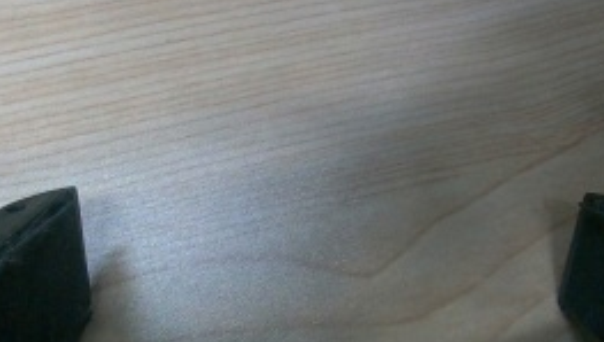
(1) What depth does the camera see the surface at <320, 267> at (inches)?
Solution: Approximately 5.1 inches
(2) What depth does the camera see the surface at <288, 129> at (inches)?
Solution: Approximately 5.7 inches
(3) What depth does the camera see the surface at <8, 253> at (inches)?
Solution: Approximately 2.7 inches
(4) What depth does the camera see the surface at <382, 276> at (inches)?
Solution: Approximately 5.2 inches
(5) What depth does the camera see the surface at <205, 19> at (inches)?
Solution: Approximately 6.2 inches
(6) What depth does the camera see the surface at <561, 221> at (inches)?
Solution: Approximately 5.6 inches
